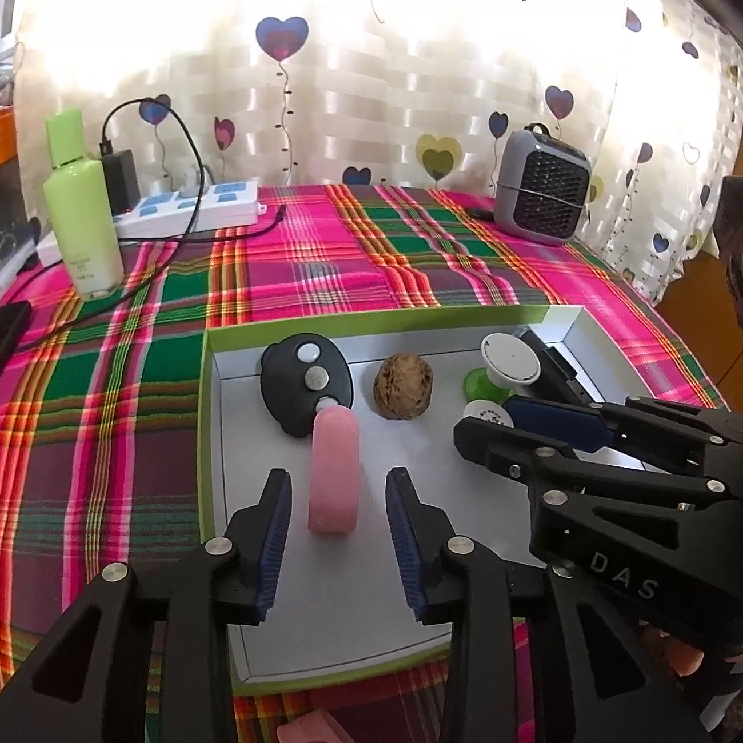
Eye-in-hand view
Shove the small grey heater at [544, 188] away from the pink clip at [333, 470]: does it go right or left in this picture?
A. left B. right
B
If a depth image from this camera shows near things brighter, would the black oval fob at [306, 383] appear brighter than the charger at [123, 181]?
A. no B. yes
B
Copying the photo's arrangement of the green bottle at [81, 218] and the walnut at [403, 386] onto a shelf, which side would the green bottle at [81, 218] occupy, right or left?
A. right B. left
B
If the charger at [123, 181] were stacked directly on top of the pink clip at [333, 470], which way would the charger at [123, 181] have to shift sideways in the image: right or left?
A. left B. right
B
Is a small cleared corner of the counter enough for the small grey heater at [544, 188] if it's enough for the pink clip at [333, 470]?
A. no B. yes
A
If a pan meant to centre the charger at [123, 181] went the right way but far too far, which edge of the view would the charger at [123, 181] drift toward, left or right?
A. left B. right
B
